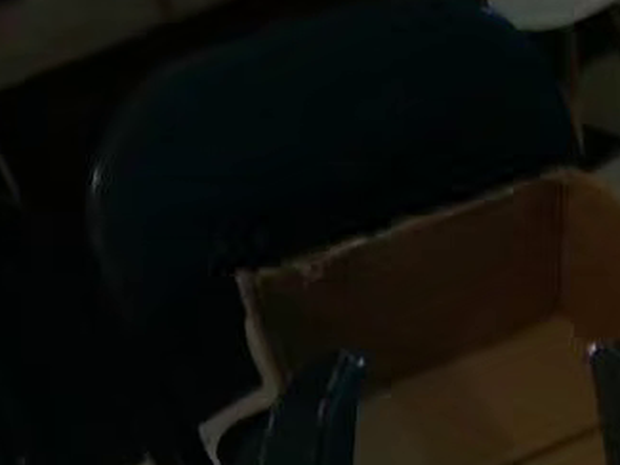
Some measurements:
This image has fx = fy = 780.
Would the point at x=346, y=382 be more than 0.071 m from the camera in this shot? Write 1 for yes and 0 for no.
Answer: 1
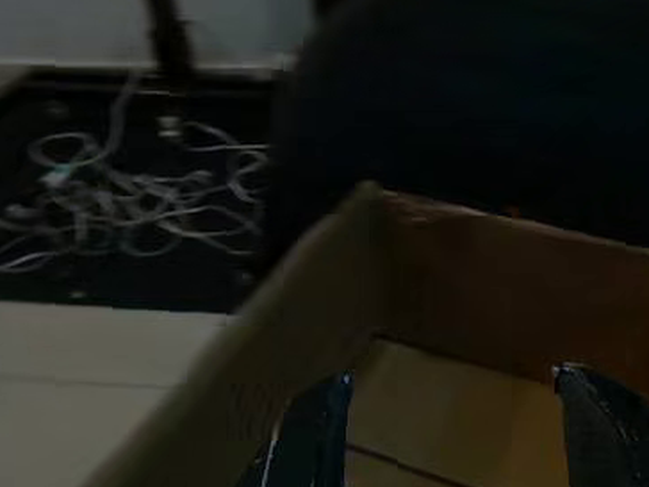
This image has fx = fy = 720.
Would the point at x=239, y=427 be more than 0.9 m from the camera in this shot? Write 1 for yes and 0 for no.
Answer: 0
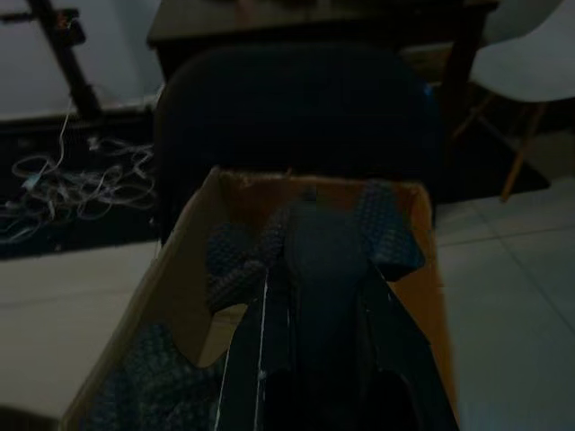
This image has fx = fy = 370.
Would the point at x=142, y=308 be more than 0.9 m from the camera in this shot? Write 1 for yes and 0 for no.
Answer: 0
